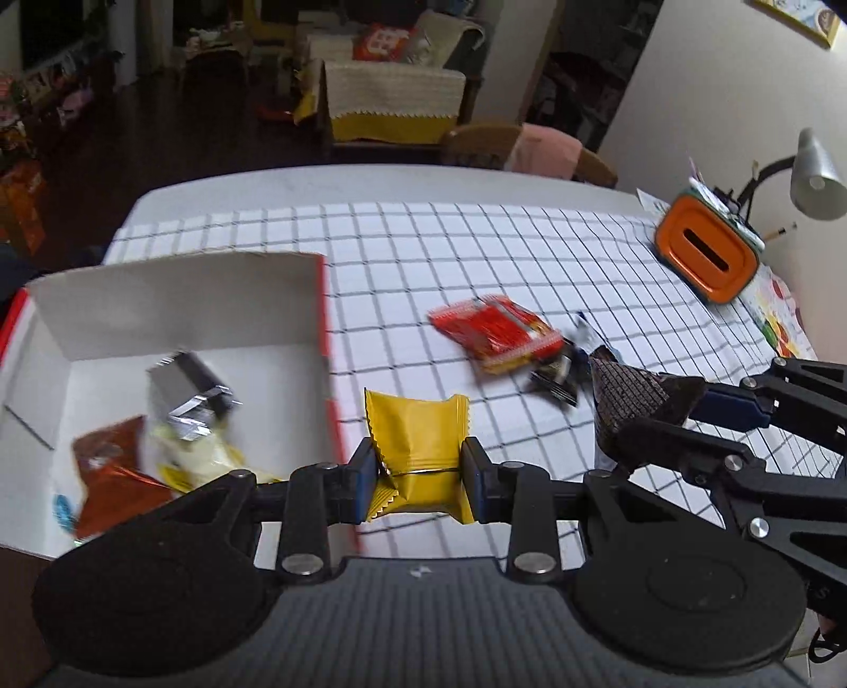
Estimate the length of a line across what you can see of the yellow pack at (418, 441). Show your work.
Actual size: about 4.4 cm
Edges: (418, 399), (420, 512)
Size in pixels = sqrt((420 - 418)^2 + (512 - 399)^2) = 113 px
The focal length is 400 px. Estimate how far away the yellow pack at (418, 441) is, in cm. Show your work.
Distance from the camera = focal length * actual size / size in pixels = 400 * 4.4 / 113 = 15.6 cm
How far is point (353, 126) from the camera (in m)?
1.720
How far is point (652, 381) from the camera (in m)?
0.141
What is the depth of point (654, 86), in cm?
86.6
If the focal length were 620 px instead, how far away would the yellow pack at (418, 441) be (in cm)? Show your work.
Distance from the camera = focal length * actual size / size in pixels = 620 * 4.4 / 113 = 24.1 cm
